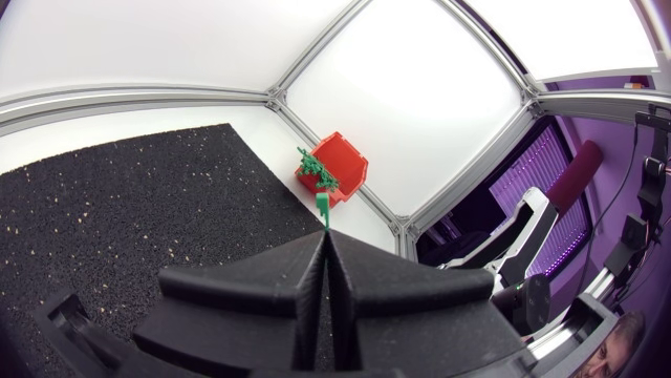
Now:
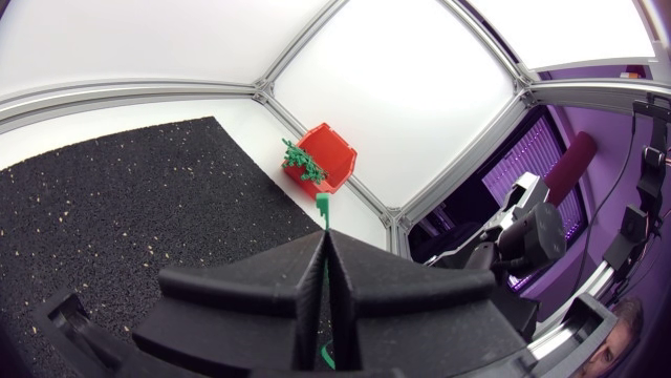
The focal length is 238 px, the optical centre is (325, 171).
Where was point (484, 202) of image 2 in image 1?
[491, 211]
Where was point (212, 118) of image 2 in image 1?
[228, 125]
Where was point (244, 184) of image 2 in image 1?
[260, 190]
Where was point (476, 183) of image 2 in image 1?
[483, 192]
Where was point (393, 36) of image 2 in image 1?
[404, 47]
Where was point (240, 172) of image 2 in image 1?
[256, 179]
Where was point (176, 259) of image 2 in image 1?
[196, 262]
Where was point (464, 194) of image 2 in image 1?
[471, 203]
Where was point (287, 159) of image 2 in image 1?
[302, 167]
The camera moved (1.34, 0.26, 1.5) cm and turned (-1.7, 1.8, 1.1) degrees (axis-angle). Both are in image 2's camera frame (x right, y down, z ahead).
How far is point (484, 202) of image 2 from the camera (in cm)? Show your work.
Match in image 1: (491, 211)
Lens distortion: too large to triangulate
Depth ≈ 178.6 cm
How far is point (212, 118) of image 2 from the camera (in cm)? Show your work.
Match in image 1: (228, 125)
Lens distortion: too large to triangulate
Depth ≈ 49.7 cm
